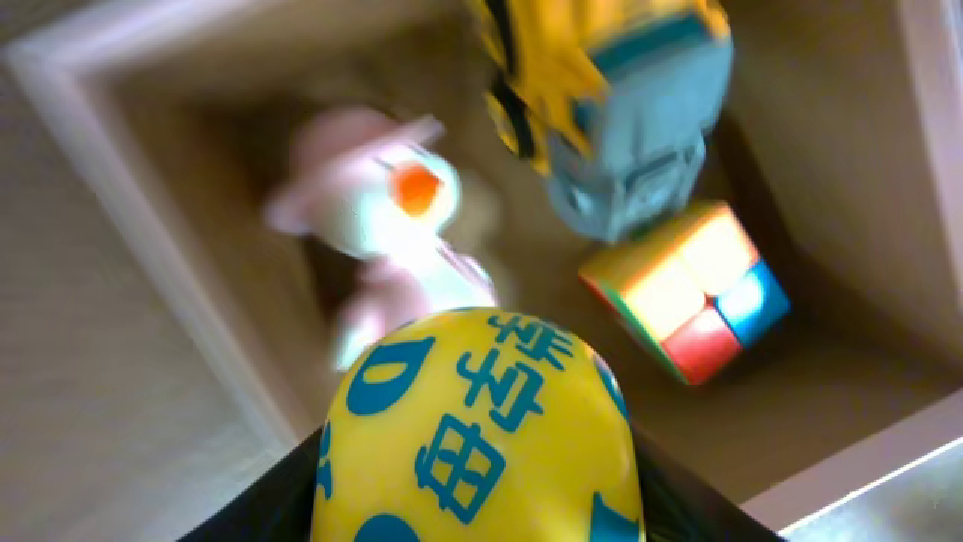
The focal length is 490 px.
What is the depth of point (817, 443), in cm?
15.7
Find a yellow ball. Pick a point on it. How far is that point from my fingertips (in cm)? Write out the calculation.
Where the fingertips would meet: pixel (479, 445), depth ≈ 9.5 cm
Yellow ball: pixel (479, 452), depth ≈ 6.8 cm
Ahead = object depth − fingertip depth = 6.8 − 9.5 = -2.7 cm
Right of the fingertips ≈ 0.0 cm
Down from the fingertips ≈ -0.9 cm
Total distance = √(ahead² + right² + down²) = √((-2.7)² + 0.0² + (-0.9)²) = 2.8 cm
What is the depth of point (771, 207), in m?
0.200
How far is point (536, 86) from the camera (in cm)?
14.6
